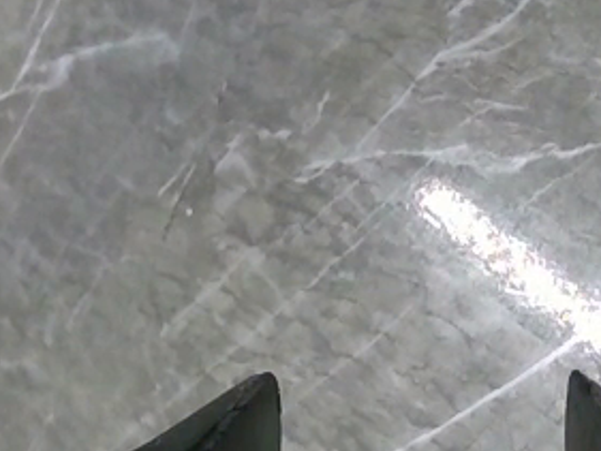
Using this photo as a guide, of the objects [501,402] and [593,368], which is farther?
[501,402]

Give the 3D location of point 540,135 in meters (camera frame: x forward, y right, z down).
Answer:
(0.260, 0.075, -0.029)

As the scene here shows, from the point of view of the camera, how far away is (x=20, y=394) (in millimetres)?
488

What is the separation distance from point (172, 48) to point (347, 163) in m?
0.116

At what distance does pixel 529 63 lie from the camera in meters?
0.264

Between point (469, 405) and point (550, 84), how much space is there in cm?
10.9

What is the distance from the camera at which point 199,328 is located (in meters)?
0.379

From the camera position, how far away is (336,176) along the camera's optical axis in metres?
0.321

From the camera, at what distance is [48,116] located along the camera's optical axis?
1.517 ft

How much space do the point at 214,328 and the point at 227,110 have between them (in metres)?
0.093

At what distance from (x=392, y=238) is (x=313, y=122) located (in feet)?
0.192

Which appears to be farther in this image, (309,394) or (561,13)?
(309,394)

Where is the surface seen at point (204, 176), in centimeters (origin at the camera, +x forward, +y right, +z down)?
(37.6, -4.0, -2.0)

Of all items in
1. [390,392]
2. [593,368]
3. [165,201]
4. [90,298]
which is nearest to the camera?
[593,368]

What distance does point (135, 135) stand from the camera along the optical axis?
410mm

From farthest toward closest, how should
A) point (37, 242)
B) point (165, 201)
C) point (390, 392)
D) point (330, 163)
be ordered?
point (37, 242), point (165, 201), point (330, 163), point (390, 392)

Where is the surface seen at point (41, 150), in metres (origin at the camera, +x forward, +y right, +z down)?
(0.468, -0.131, -0.038)

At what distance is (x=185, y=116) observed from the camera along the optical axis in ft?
1.264

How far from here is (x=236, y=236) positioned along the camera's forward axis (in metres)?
0.361

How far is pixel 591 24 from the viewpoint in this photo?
249 millimetres

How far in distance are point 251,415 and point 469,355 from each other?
163 millimetres

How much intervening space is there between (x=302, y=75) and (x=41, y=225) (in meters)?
0.199

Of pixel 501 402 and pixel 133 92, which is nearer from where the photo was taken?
pixel 501 402
